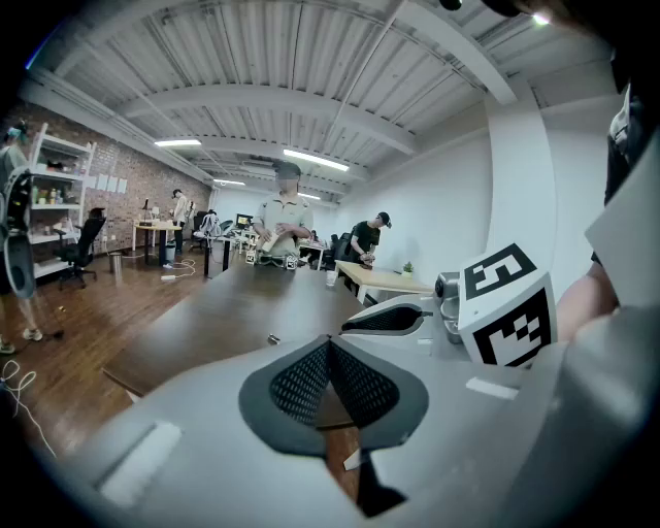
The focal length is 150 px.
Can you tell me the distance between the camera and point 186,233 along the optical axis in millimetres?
3784

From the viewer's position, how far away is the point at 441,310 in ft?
0.393

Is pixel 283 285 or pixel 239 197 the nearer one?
pixel 283 285

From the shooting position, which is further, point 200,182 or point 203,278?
point 200,182

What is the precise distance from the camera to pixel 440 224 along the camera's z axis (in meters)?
1.623

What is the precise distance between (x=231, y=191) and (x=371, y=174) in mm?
4985

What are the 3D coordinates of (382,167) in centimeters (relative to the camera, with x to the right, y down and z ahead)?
(112.4, -201.8, 296.8)

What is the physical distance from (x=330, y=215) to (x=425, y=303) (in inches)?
216.17

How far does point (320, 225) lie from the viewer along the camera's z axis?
17.614 feet

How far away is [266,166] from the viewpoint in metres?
3.928

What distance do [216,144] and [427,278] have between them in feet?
16.305

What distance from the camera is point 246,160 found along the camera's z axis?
3690 millimetres

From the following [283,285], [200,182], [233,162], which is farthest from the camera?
[200,182]

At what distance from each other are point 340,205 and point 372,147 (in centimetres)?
272.5

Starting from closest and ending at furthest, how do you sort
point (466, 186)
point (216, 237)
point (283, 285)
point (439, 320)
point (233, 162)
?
point (439, 320) < point (283, 285) < point (466, 186) < point (216, 237) < point (233, 162)

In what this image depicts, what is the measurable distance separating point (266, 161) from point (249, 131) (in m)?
1.361

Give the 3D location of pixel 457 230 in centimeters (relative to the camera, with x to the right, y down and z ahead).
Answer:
(138.6, -33.4, 140.3)

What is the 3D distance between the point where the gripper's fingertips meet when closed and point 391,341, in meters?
0.053

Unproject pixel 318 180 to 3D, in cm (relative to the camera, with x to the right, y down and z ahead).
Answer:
(-38.4, -265.0, 479.9)

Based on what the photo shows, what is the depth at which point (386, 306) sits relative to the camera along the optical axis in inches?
6.97

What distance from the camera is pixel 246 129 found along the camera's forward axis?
7.894ft

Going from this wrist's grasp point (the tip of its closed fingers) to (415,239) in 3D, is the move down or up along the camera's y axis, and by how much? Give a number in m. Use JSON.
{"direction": "up", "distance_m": 0.355}

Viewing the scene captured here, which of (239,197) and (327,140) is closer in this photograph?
(327,140)

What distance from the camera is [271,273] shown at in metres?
0.977

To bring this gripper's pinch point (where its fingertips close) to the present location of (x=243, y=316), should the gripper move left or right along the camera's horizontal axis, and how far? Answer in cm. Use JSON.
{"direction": "left", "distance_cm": 29.6}

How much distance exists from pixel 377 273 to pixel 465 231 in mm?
1075

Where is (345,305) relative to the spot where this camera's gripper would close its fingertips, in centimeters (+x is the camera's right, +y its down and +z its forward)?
(7.0, 16.2, 62.3)
